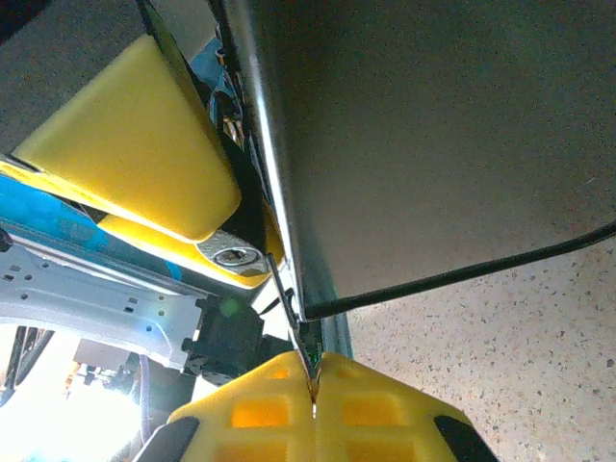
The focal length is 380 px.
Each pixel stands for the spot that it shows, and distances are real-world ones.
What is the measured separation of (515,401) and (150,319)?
32.1cm

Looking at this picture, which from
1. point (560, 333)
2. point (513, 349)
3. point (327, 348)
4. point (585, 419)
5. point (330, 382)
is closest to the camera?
point (330, 382)

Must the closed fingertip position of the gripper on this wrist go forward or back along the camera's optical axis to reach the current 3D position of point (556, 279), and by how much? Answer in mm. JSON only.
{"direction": "forward", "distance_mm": 133}

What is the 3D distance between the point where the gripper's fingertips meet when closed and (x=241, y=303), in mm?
341

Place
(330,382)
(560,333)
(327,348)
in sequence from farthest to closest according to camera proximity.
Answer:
(327,348)
(560,333)
(330,382)

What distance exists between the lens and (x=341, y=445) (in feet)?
0.186

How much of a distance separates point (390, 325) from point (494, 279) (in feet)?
0.379

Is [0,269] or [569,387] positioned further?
[0,269]

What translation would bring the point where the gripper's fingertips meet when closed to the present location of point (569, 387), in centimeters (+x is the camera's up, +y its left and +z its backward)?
(-4.6, -13.5, -10.3)

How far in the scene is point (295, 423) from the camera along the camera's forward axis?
0.062m

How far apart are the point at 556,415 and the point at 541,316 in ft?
0.182

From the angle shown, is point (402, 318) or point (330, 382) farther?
point (402, 318)

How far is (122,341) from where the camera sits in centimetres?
36.4

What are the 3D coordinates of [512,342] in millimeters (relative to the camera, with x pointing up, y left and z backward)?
(-68, -128, -236)

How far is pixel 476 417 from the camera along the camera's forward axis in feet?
0.774

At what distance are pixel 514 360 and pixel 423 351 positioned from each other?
81 mm

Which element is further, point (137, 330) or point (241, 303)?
point (241, 303)

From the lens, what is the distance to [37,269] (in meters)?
0.354

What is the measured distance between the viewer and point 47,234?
67.1 centimetres

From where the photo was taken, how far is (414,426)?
0.198 ft

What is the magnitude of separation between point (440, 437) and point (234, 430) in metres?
0.032

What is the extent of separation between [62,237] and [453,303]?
68.4cm

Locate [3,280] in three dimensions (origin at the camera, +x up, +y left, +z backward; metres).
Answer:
(-0.041, 0.276, -0.336)

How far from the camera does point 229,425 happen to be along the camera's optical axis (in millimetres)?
64

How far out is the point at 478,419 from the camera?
9.21 inches

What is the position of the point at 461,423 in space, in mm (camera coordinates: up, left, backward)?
(-31, -25, -61)

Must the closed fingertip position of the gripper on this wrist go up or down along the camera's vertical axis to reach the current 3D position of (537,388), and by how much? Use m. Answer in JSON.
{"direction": "down", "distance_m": 0.052}
